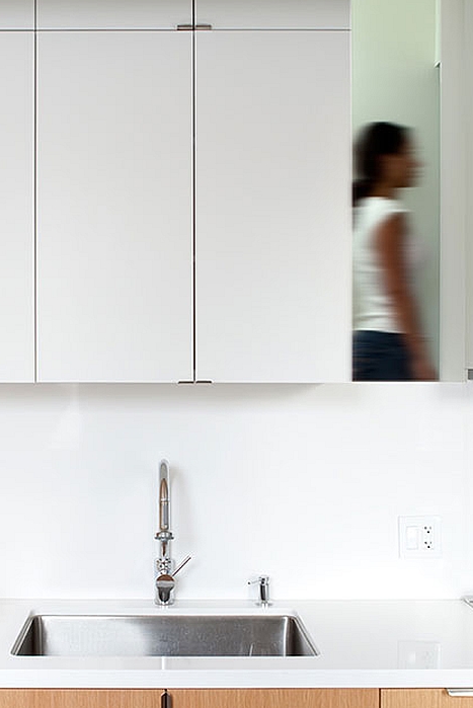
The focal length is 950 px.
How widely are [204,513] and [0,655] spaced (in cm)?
72

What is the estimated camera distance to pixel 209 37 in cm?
231

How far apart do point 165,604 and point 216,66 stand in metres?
1.39

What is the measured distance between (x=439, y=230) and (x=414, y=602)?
3.35 ft

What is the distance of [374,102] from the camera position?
268 cm

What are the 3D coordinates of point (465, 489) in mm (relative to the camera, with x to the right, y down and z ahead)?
(630, 376, 2662)

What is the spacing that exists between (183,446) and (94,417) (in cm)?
26

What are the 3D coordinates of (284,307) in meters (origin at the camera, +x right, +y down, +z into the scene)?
(0.11, -0.11, 2.31)

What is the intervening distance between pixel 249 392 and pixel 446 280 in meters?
0.62

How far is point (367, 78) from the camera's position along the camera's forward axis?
2687mm

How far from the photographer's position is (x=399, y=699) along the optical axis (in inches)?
80.1

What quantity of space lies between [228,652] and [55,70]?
154 centimetres

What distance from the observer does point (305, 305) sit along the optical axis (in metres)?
2.31

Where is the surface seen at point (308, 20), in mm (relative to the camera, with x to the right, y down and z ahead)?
(172, -806, 2322)

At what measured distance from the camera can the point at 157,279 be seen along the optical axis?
230 cm

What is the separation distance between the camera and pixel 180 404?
260cm

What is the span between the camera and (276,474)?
2.62 m

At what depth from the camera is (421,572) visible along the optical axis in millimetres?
2644
